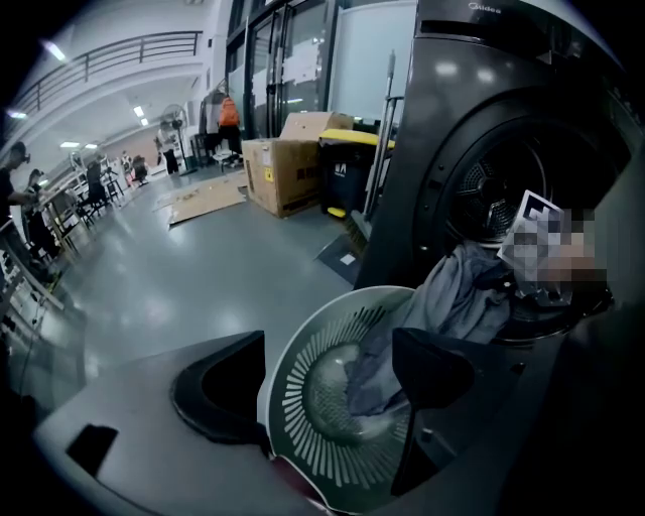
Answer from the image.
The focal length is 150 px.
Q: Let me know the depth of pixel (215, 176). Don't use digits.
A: One hundred seventy-five centimetres
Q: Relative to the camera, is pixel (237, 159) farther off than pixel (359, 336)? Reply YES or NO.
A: YES
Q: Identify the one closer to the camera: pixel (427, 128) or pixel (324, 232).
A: Pixel (427, 128)
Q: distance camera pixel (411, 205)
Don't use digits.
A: Twenty-four centimetres
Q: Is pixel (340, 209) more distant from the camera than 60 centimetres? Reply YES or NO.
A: YES
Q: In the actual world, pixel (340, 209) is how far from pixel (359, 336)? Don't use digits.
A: Eighty-one centimetres
